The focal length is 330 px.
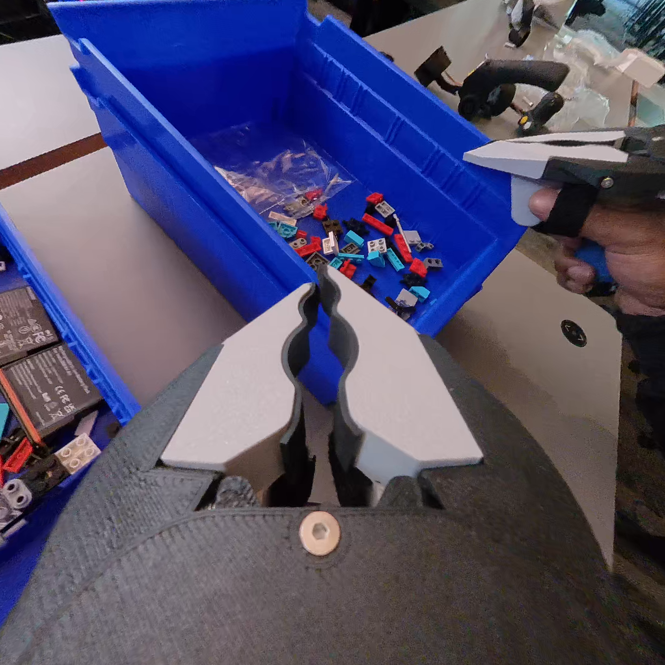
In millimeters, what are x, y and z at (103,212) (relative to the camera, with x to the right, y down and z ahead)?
(-201, -107, 272)

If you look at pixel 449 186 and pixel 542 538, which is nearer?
pixel 542 538

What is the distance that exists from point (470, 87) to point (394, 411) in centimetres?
68.1

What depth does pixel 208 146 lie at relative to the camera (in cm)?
30.3

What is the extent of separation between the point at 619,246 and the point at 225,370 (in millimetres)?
268

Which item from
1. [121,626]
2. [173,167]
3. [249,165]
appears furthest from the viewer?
[249,165]

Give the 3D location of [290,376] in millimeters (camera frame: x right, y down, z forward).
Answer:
(-11, 11, 84)

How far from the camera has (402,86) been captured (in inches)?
10.47

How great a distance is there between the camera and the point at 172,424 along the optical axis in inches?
2.81

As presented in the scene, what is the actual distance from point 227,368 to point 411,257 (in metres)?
0.262

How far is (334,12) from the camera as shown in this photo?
98.46 inches

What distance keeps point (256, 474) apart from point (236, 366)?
28 millimetres

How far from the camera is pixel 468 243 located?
0.307 m

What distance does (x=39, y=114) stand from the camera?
29.3 centimetres

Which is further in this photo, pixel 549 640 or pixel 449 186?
pixel 449 186

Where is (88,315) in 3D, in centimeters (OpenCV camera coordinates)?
(-18.1, -1.4, 23.3)

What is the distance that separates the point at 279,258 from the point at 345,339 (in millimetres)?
75

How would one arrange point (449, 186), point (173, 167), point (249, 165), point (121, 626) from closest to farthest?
1. point (121, 626)
2. point (173, 167)
3. point (449, 186)
4. point (249, 165)

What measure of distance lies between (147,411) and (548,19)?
165.6 cm

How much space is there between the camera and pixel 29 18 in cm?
99.3

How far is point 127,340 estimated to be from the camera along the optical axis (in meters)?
0.235

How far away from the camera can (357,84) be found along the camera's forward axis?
0.938 feet
